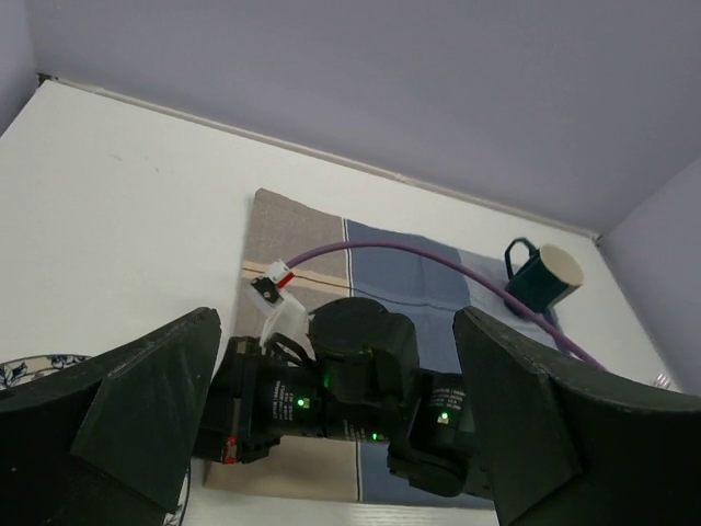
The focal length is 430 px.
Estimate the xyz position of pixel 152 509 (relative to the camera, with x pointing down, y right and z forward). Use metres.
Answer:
(0.058, -0.048, 0.102)

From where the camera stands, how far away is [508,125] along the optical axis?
78.9cm

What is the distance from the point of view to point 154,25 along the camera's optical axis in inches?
24.51

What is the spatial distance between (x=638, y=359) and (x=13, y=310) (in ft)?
3.003

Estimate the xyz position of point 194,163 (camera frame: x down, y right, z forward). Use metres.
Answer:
(-0.159, -0.240, 0.642)

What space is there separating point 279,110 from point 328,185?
157 mm

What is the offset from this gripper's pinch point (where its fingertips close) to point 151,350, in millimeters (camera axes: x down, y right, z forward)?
(4, -44, -45)

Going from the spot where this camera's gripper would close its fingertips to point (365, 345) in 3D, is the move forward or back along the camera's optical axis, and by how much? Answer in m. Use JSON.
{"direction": "forward", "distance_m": 0.124}

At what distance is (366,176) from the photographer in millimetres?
791

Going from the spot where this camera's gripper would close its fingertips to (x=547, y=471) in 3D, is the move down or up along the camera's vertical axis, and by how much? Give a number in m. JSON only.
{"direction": "down", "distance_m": 0.023}

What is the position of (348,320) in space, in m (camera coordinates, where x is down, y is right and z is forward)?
(0.035, -0.003, 0.295)

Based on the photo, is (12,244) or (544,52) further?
(544,52)

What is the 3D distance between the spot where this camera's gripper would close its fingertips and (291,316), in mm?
240

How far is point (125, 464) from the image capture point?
3.55 inches

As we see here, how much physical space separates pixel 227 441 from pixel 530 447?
0.293 metres

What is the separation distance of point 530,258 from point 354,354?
48.5 cm

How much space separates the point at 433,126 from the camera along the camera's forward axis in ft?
2.565

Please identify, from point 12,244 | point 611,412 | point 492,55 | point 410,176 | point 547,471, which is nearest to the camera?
point 611,412

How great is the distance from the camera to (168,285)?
495 millimetres

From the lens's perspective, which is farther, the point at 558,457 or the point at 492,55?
the point at 492,55

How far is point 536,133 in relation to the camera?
805 mm

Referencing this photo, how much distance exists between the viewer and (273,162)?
714mm

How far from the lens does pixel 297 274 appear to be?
57.4 centimetres

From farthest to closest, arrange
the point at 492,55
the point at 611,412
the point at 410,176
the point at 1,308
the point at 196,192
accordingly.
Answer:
1. the point at 410,176
2. the point at 492,55
3. the point at 196,192
4. the point at 1,308
5. the point at 611,412

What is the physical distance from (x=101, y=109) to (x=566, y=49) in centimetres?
73.7

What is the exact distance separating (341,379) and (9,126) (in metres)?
0.577
